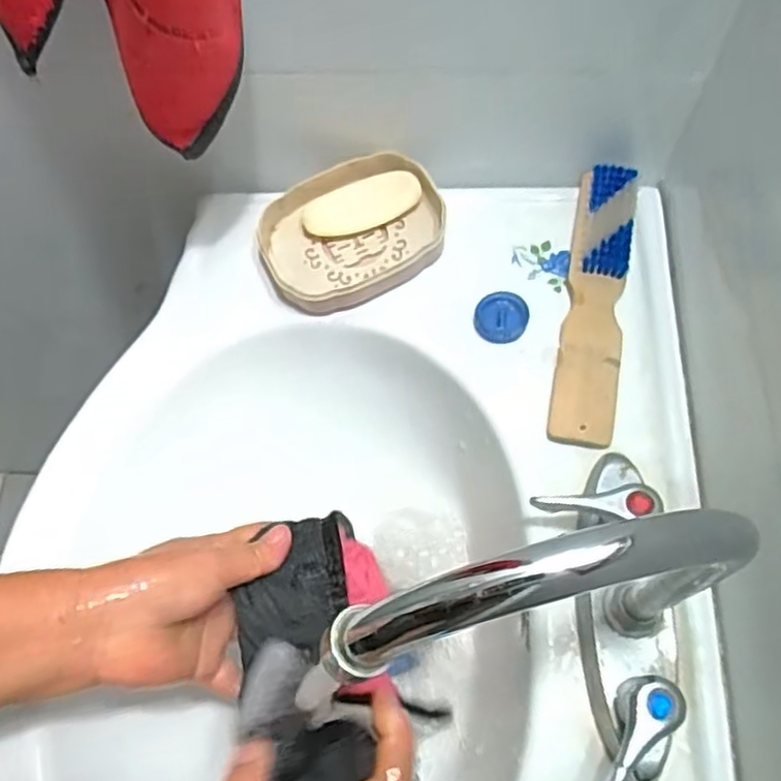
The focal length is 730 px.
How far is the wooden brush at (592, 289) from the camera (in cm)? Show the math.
Opposite edges: (608, 166), (578, 445)
Physical size across the line of sight ≈ 19.1 cm
Size in the image = √((608 − 578)² + (445 − 166)²) = 281 px
Depth = focal length × physical size ÷ size in the image = 730 × 19.1 ÷ 281 = 49.6 cm
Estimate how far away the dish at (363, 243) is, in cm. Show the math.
Opposite edges: (267, 275), (438, 190)
Physical size across the line of sight ≈ 13.8 cm
Size in the image = √((438 − 267)² + (275 − 190)²) = 191 px
Depth = focal length × physical size ÷ size in the image = 730 × 13.8 ÷ 191 = 52.7 cm
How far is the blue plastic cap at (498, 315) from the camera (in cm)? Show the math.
Opposite edges: (473, 319), (529, 318)
Physical size across the line of sight ≈ 3.9 cm
Size in the image = √((529 − 473)² + (319 − 318)²) = 56 px
Depth = focal length × physical size ÷ size in the image = 730 × 3.9 ÷ 56 = 50.8 cm
